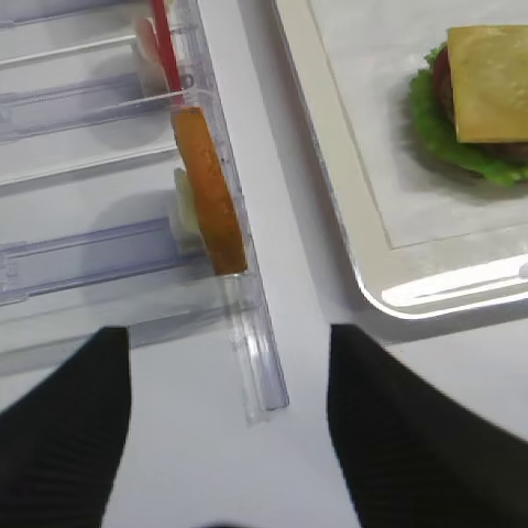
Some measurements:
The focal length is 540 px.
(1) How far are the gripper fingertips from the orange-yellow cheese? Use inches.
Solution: 12.0 inches.
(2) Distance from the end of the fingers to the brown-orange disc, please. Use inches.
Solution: 5.7 inches.
